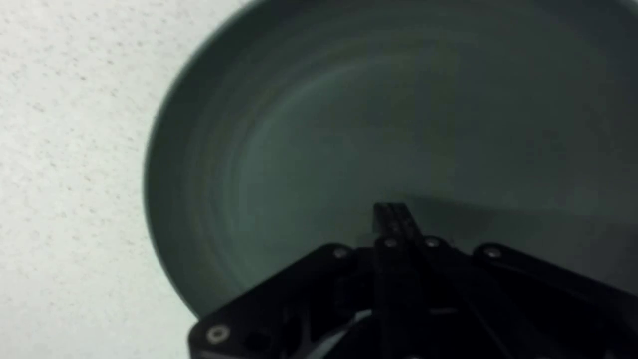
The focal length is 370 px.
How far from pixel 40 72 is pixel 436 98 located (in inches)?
7.98

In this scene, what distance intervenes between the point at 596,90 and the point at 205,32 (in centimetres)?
17.5

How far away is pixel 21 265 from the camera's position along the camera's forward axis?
26.8 cm

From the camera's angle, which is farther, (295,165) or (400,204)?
(295,165)

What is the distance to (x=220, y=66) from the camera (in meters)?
0.166

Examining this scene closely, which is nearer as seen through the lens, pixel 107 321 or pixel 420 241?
pixel 420 241

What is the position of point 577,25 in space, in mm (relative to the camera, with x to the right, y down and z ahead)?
(102, -62, 145)

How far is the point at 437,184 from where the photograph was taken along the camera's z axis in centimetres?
18.5

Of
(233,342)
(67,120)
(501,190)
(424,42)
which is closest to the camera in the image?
(233,342)

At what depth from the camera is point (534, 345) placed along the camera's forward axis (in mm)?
74

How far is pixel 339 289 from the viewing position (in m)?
0.120

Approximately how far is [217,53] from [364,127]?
0.248ft

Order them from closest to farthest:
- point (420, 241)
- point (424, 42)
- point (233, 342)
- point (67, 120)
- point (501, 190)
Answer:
point (233, 342) < point (420, 241) < point (424, 42) < point (501, 190) < point (67, 120)

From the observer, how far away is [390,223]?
5.72 inches

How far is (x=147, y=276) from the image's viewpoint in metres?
0.258

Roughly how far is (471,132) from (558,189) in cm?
5.1

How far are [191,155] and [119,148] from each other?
0.055 metres

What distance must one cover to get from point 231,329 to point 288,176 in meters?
0.112

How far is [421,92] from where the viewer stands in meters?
0.169

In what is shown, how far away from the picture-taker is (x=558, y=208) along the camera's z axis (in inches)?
7.03

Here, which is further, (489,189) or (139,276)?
(139,276)

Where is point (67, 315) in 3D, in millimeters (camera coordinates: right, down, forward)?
(-201, 107, 290)

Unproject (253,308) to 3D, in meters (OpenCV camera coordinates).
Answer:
(-0.017, 0.033, 0.094)
